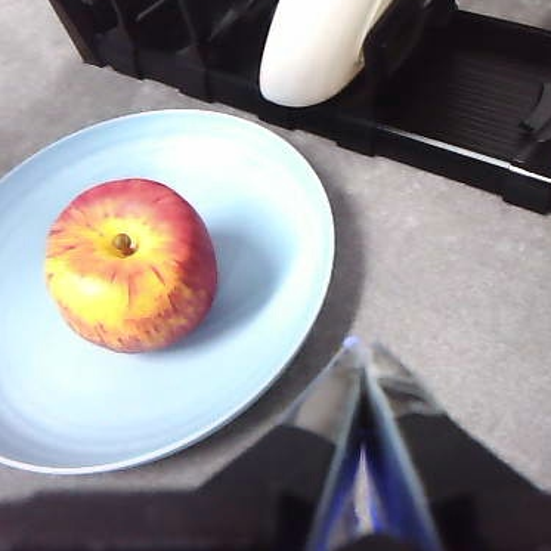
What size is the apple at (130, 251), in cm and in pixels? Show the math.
Real size: about 7.3 cm
Endpoints: (130, 179), (130, 352)
Apparent size = 352 - 179 = 173 px
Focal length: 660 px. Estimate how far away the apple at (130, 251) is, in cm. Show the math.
Distance = focal length * real size / apparent size = 660 * 7.3 / 173 = 27.8 cm
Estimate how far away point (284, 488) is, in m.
0.078
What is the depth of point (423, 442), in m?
0.091
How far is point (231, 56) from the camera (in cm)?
42.0
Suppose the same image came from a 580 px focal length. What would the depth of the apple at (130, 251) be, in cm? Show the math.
Distance = focal length * real size / apparent size = 580 * 7.3 / 173 = 24.5 cm
